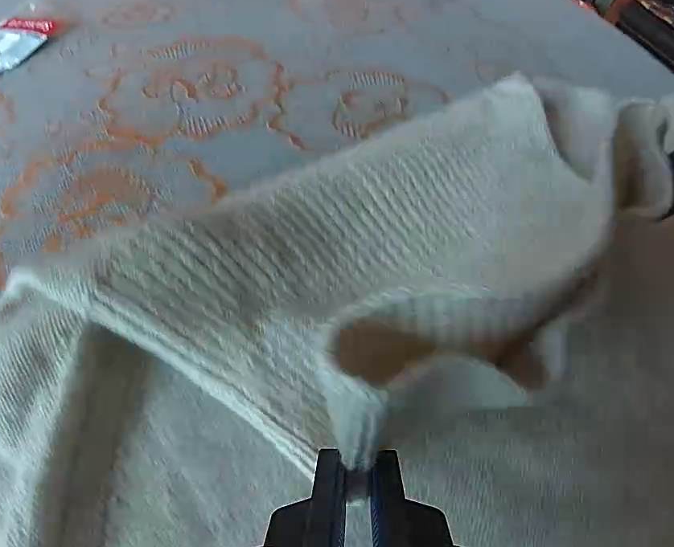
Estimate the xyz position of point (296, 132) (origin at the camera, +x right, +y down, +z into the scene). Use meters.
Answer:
(-0.023, -0.081, 0.278)

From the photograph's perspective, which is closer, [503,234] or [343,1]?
[503,234]

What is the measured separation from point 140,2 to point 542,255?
15.46 inches

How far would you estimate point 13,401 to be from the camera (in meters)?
0.14

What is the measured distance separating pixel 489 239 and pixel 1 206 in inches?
9.63

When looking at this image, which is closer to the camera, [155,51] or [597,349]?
[597,349]

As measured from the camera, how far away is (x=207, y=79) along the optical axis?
11.89 inches

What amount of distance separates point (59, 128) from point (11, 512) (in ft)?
0.74

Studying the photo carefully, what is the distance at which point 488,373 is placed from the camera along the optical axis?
0.502 ft

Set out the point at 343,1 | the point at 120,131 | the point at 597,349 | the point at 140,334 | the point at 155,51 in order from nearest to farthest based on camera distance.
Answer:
1. the point at 140,334
2. the point at 597,349
3. the point at 120,131
4. the point at 155,51
5. the point at 343,1

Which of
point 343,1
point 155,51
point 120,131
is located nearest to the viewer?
point 120,131

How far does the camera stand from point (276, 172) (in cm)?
25.7

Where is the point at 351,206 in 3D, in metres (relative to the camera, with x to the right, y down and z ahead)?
(0.005, -0.024, 0.179)

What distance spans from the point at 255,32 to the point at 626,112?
26.2cm

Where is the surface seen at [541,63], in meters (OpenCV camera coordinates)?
(0.173, -0.187, 0.382)

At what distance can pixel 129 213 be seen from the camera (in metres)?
0.23

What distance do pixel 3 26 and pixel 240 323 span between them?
0.42 metres

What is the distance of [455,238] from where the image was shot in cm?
17.7

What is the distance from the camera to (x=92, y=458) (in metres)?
0.15

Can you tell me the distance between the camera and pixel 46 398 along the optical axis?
146 millimetres

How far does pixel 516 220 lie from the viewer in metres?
0.18

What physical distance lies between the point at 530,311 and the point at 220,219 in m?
0.11

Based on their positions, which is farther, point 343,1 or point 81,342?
point 343,1
